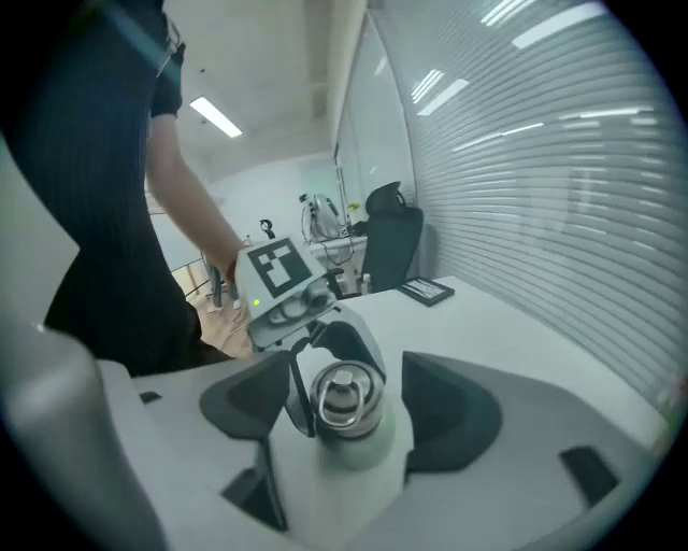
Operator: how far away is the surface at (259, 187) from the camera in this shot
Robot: 340 centimetres.
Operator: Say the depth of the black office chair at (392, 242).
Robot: 79 centimetres.
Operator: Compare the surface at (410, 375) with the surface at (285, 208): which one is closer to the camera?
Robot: The surface at (410, 375).
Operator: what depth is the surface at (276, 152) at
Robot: 317 centimetres.
